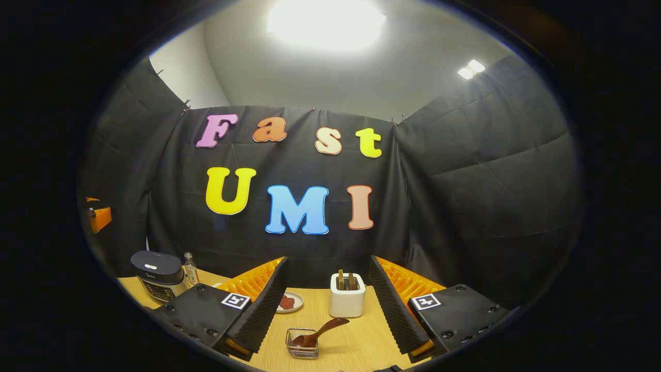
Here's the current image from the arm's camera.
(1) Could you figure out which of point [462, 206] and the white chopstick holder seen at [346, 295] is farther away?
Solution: point [462, 206]
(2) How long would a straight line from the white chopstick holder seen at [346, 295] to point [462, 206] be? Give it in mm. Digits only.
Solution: 747
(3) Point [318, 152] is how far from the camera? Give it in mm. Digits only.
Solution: 1084
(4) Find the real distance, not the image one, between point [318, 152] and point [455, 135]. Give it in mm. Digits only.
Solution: 928
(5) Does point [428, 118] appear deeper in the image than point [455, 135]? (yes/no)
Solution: Yes.
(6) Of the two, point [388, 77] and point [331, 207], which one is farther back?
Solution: point [388, 77]
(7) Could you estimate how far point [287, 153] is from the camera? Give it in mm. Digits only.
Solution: 1017
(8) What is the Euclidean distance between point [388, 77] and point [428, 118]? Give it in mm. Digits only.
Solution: 1394
